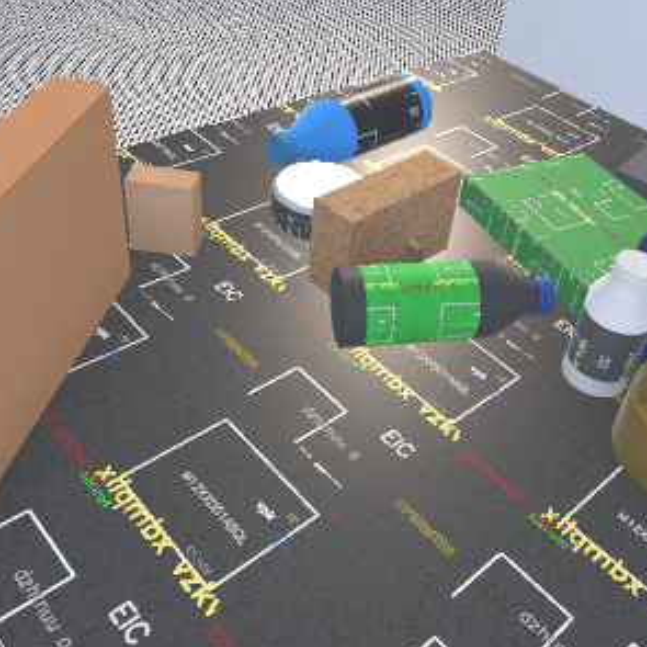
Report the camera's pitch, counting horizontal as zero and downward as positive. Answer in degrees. 41 deg
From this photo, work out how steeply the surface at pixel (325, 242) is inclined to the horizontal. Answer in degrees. 90 deg
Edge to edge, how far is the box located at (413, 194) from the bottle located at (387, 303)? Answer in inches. 0.2 in
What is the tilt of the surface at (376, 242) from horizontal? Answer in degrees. 90 deg
